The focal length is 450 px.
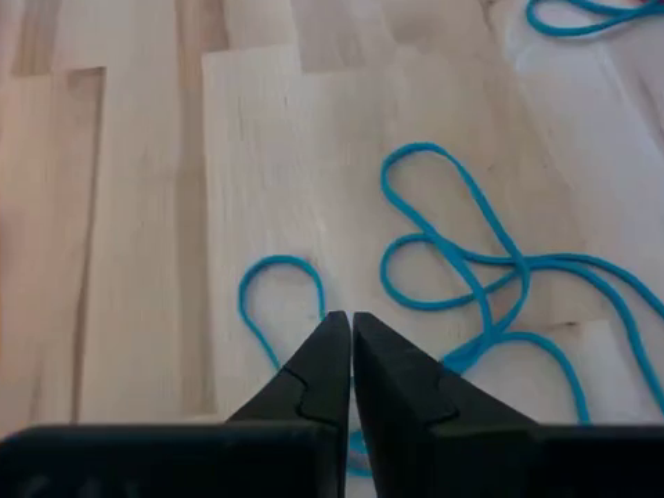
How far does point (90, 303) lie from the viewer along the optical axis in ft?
0.49

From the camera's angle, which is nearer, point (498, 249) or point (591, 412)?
point (591, 412)

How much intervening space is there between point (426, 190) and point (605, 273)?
6.7 cm

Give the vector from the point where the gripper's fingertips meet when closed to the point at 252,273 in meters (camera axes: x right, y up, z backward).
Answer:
(-0.032, 0.012, -0.046)

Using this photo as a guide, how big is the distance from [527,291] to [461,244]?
0.03 meters

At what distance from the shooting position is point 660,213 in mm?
168

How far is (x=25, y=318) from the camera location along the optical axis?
14.8 centimetres

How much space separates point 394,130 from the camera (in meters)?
0.18

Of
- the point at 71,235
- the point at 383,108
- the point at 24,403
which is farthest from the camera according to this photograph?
the point at 383,108

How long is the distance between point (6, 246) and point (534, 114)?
21.2 centimetres

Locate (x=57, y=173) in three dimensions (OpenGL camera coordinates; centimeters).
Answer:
(-11.0, 3.0, -17.3)

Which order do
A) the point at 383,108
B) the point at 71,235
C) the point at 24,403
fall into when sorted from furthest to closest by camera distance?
the point at 383,108, the point at 71,235, the point at 24,403

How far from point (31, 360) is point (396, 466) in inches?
5.17

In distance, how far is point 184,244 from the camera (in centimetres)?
16.1

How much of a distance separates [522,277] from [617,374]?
4.1 centimetres

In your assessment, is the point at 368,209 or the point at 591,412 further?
the point at 368,209

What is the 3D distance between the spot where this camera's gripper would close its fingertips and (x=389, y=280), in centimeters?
5.0

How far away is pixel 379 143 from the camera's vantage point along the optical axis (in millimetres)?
180

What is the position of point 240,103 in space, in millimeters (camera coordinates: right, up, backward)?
(-39, 62, -188)

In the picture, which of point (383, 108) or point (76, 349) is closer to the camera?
point (76, 349)

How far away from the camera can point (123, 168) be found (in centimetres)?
17.4

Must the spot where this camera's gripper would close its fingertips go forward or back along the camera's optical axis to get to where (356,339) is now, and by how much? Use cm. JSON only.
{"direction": "back", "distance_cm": 1.8}

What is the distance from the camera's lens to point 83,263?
0.16 m

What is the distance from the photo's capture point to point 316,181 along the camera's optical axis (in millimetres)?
172

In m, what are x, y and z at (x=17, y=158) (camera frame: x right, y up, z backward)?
(-0.129, 0.037, -0.176)

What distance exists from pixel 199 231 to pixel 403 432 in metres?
0.12

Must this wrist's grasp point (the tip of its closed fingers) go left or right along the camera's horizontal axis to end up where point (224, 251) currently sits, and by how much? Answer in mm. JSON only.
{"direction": "left", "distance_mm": 43}
